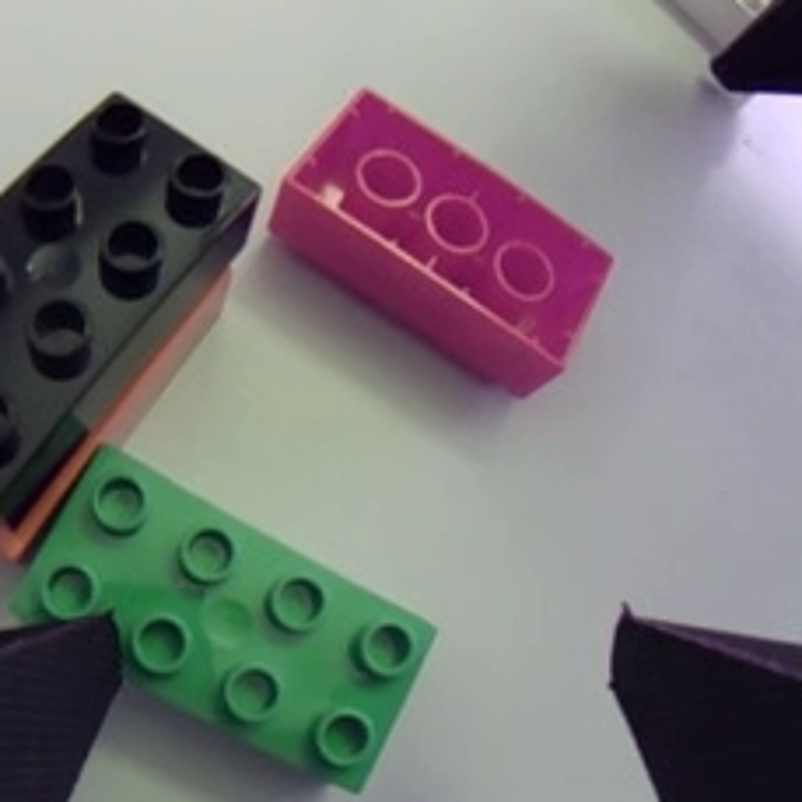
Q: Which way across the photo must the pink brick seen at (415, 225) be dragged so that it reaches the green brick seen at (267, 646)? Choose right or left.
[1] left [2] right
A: [1] left
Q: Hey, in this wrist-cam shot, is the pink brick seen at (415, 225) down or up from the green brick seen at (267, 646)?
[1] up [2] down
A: [1] up
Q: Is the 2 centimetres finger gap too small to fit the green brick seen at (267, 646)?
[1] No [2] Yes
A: [2] Yes
